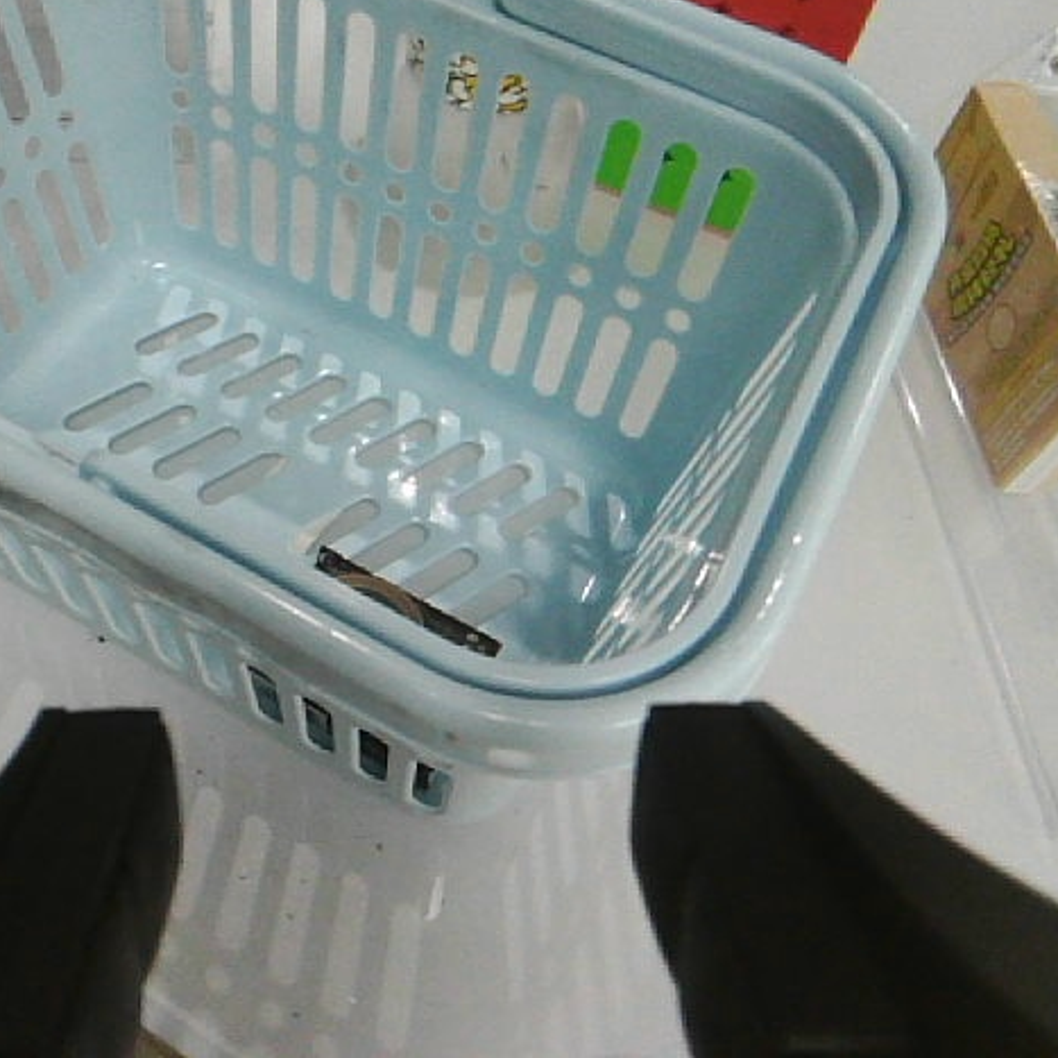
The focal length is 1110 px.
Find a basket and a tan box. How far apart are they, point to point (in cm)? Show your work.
Basket: at (399, 345), depth ~ 46.9 cm
Tan box: at (1018, 304), depth ~ 44.6 cm
Offset across the image ~ 24.5 cm
Depth offset = 46.9 - 44.6 = 2.3 cm
Total distance = sqrt(offset across the image**2 + depth offset**2) = sqrt(24.5**2 + 2.3**2) = 24.6 cm
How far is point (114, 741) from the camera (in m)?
0.10
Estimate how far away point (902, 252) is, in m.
0.28
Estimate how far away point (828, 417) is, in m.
0.25
